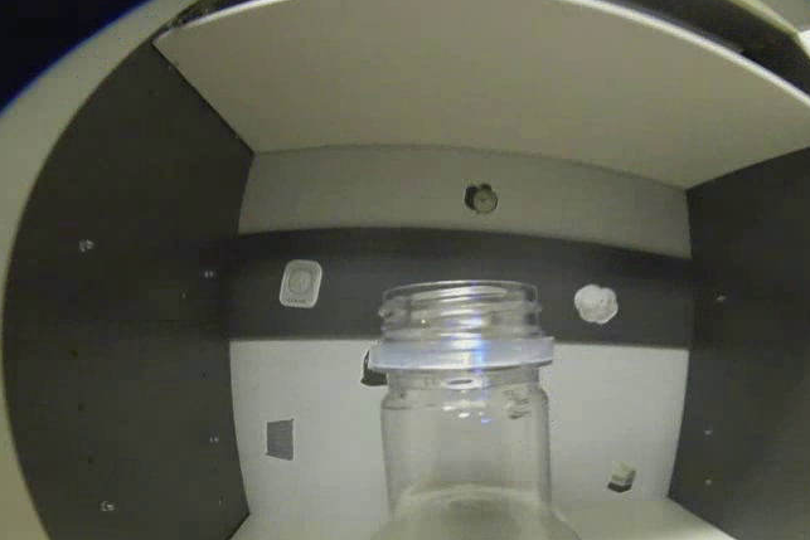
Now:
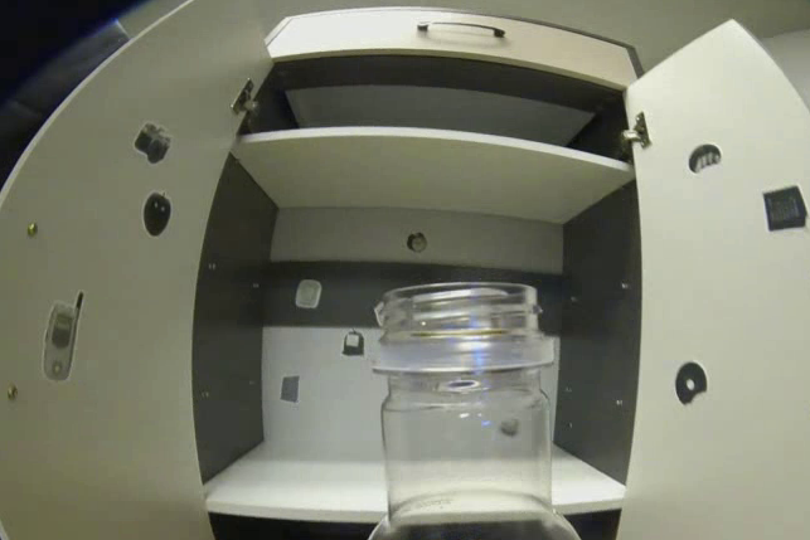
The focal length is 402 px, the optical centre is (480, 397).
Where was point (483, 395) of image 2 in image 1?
moved
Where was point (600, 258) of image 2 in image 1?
[771, 241]
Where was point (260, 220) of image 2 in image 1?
[221, 171]
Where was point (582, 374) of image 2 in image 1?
[733, 409]
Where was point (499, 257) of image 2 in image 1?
[604, 227]
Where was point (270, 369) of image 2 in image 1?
[246, 408]
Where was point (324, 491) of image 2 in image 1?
out of view
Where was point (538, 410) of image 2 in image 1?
moved
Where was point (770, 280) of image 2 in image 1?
out of view
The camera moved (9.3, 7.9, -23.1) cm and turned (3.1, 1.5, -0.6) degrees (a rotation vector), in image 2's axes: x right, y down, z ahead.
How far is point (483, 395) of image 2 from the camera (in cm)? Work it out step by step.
Match in image 1: it moved, so can't triangulate
Depth ~ 8.2 cm
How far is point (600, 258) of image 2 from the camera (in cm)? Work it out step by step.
Match in image 1: (771, 241)
Lens distortion: too large to triangulate
Depth ~ 50.5 cm
